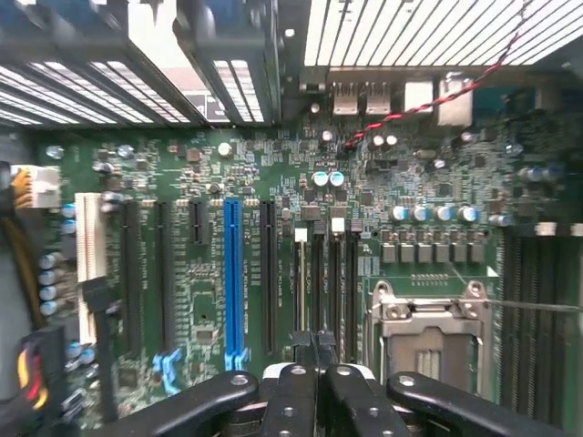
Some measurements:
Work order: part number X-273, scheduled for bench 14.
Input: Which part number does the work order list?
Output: The work order lists part number X-273.
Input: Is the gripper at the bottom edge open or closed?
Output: Closed
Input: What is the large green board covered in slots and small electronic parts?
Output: A computer motherboard
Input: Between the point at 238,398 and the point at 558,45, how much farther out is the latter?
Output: 6.1 cm
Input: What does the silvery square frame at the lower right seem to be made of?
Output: It seems to be made of metal.
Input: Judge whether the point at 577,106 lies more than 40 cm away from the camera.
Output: No
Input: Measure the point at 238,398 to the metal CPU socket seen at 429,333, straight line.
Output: 15.7 cm
